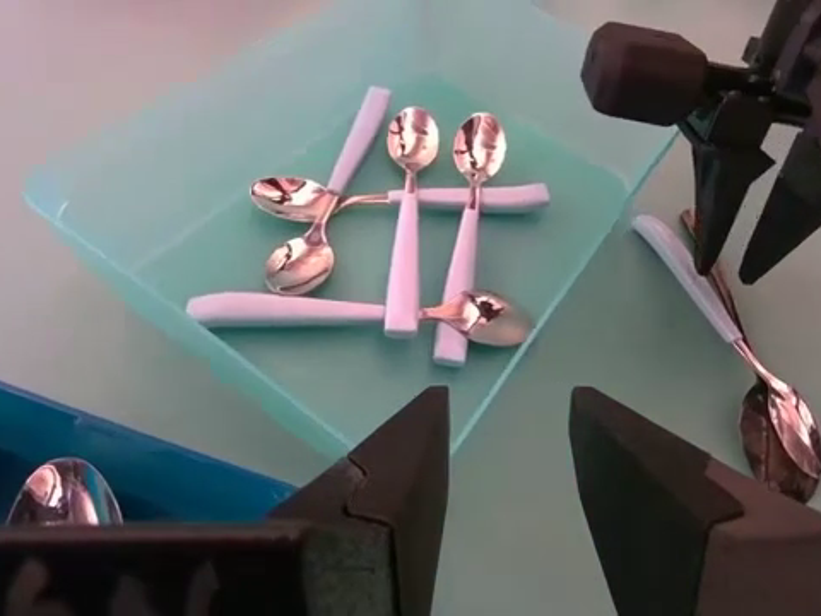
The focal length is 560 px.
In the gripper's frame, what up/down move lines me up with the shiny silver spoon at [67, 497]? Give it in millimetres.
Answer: 61 millimetres down.
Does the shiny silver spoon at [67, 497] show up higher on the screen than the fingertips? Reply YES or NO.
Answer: NO.
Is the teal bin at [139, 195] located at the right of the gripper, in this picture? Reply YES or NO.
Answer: NO.
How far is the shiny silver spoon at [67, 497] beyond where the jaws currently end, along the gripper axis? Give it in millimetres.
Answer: About 50 millimetres.
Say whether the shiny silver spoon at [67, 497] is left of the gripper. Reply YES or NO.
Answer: YES.
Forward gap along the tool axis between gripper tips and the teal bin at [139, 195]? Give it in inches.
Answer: About 7.2 inches.
